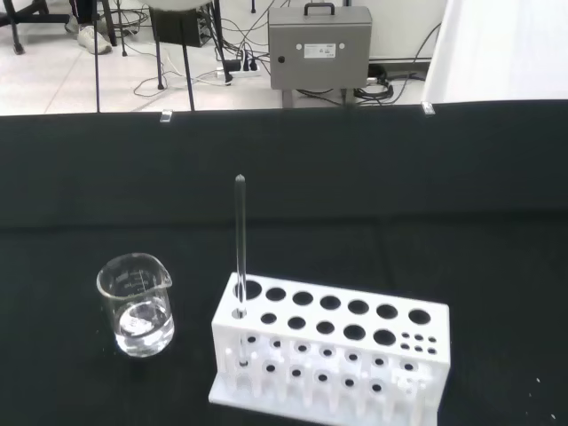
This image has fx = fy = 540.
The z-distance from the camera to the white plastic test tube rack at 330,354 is 532 mm.
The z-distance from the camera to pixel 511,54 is 1579 mm.
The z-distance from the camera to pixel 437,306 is 548 mm.
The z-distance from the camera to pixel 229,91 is 2767 mm.
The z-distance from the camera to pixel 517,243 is 744 mm.
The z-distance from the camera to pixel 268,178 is 861 mm.
